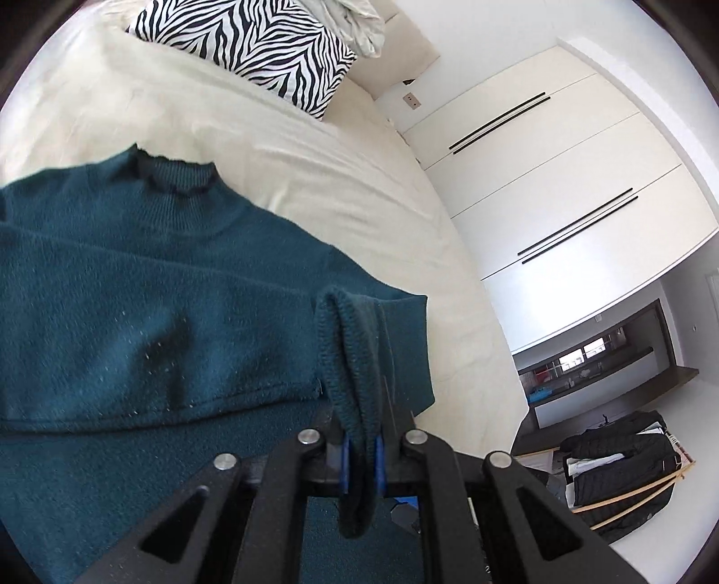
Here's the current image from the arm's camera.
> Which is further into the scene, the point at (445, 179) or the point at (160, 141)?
the point at (445, 179)
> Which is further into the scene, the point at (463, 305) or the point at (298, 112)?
the point at (463, 305)
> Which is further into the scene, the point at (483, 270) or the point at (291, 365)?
the point at (483, 270)
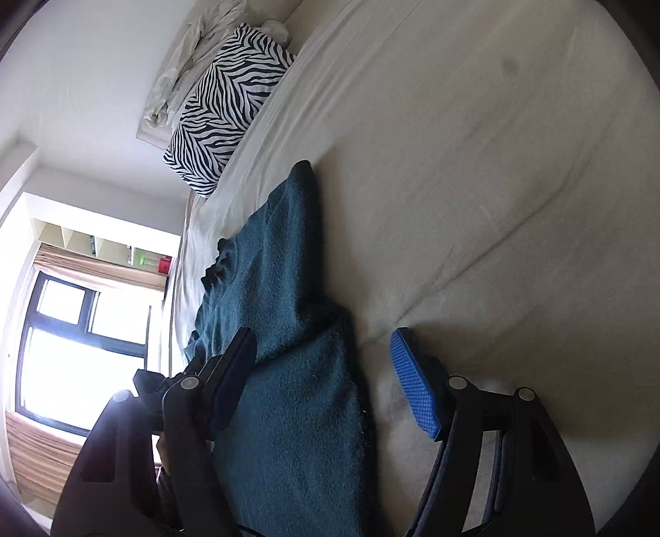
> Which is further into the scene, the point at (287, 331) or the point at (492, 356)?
the point at (287, 331)
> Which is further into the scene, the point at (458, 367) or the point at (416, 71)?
the point at (416, 71)
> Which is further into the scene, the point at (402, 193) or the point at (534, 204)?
the point at (402, 193)
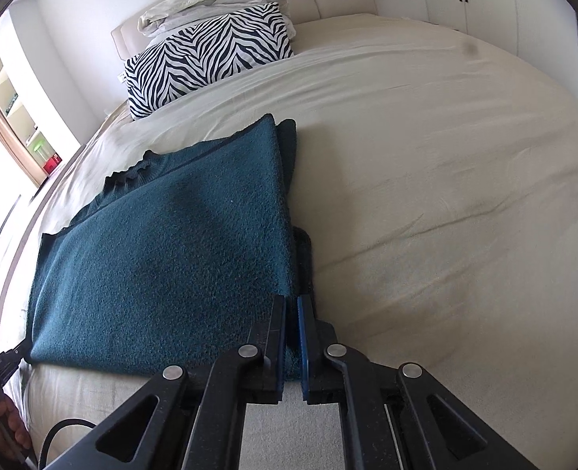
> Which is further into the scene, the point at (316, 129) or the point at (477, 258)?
the point at (316, 129)
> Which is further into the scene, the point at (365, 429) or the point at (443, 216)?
the point at (443, 216)
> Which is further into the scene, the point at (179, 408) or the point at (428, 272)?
the point at (428, 272)
